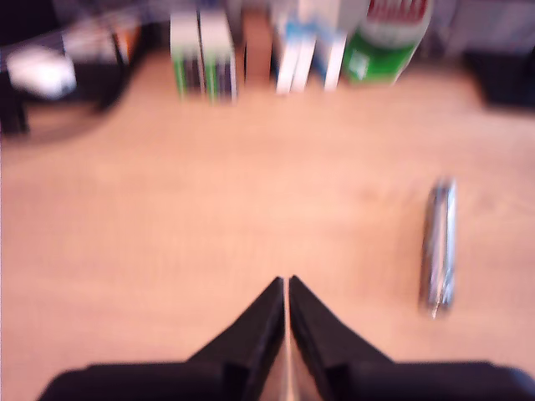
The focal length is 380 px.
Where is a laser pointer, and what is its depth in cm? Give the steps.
Position in the image: (439, 246)
Endpoints: (422, 246), (455, 248)
Span in pixels = √((455 − 422)² + (248 − 246)²) = 33 px
Actual span ≈ 2.1 cm
Distance from the camera = focal length × actual span / span in pixels = 380 × 2.1 / 33 = 24.2 cm
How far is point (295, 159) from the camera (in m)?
0.327
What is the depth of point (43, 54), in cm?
39.4
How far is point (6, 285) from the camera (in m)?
0.222
